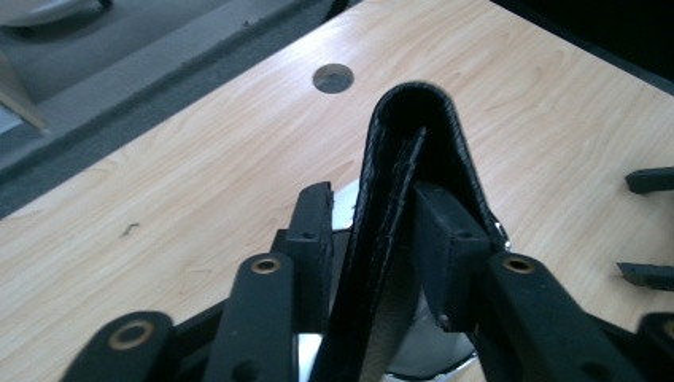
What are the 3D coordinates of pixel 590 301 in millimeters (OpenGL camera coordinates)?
(205, -89, -278)

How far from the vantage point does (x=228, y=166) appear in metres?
0.357

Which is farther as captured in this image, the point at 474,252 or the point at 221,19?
the point at 221,19

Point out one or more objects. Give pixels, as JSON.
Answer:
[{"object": "wallet", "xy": [415, 144]}]

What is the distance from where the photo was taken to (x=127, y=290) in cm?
30.3

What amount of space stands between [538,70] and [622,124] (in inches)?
4.07

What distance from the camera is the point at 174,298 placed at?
0.297 meters

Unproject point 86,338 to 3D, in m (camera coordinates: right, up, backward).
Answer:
(-0.209, -0.123, -0.286)

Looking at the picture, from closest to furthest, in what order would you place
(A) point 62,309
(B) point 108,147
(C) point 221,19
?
1. (A) point 62,309
2. (B) point 108,147
3. (C) point 221,19

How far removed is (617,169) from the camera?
33.2cm

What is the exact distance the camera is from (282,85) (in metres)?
0.406

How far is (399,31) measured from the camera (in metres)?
0.438

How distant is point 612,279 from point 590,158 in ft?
0.397

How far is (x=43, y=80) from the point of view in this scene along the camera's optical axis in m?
1.264

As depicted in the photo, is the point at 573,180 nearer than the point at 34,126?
Yes

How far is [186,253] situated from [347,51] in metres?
0.296

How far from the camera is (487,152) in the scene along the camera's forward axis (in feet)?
1.145

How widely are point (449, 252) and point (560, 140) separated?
34.7 centimetres
